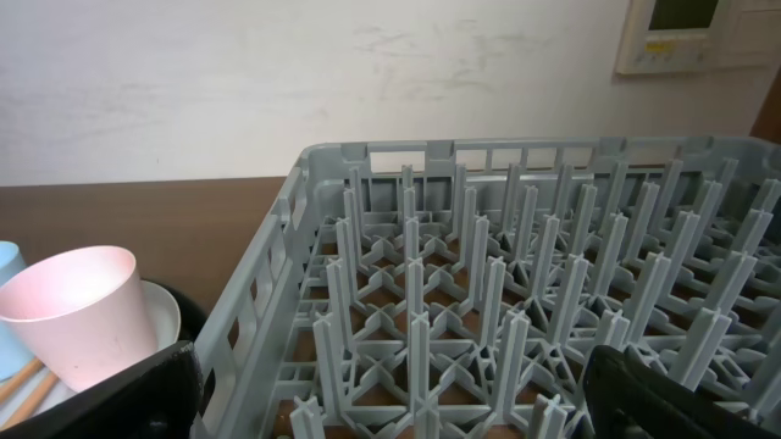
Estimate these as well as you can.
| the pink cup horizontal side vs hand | left |
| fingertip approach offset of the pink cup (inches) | 4.3 |
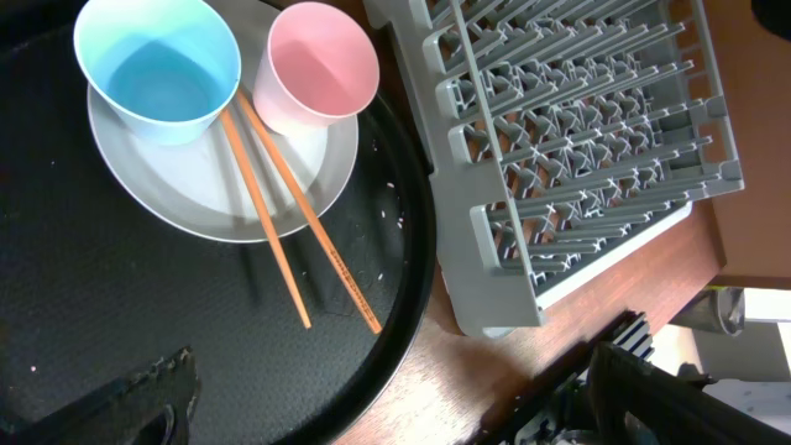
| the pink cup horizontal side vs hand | left |
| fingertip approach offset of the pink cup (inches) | 10.4 |
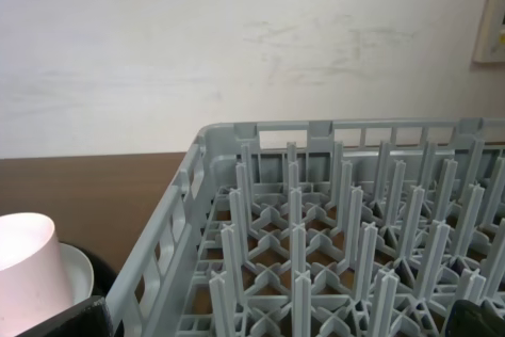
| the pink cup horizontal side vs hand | left |
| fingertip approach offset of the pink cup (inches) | 6.5 |
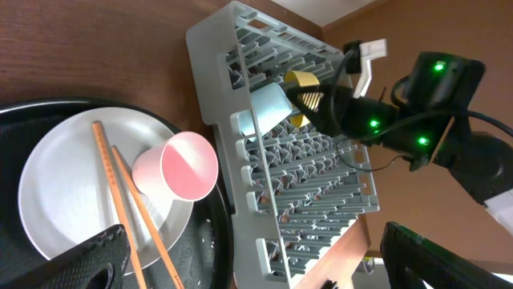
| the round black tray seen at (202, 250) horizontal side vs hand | left |
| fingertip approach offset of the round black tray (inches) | 8.0 |
